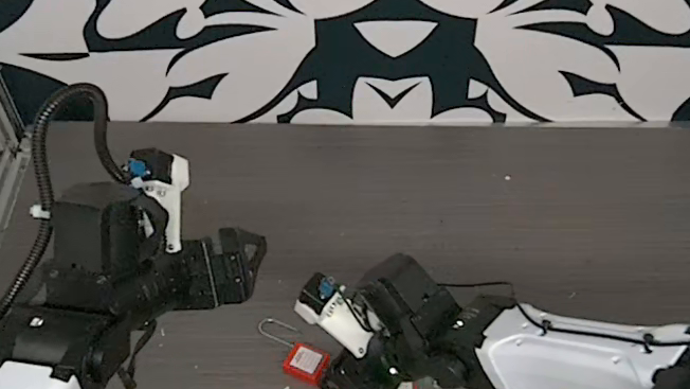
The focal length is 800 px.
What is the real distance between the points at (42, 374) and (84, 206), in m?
0.128
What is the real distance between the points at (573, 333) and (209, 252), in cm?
31.3
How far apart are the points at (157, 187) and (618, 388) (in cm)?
41.4
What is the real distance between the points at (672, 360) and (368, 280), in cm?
29.8
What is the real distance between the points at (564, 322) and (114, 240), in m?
0.358
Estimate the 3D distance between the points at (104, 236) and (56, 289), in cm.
5.5
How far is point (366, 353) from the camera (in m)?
0.831
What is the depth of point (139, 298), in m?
0.653
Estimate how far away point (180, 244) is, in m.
0.707
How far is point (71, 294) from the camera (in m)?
0.604
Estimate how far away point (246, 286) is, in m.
0.720
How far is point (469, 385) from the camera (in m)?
0.713
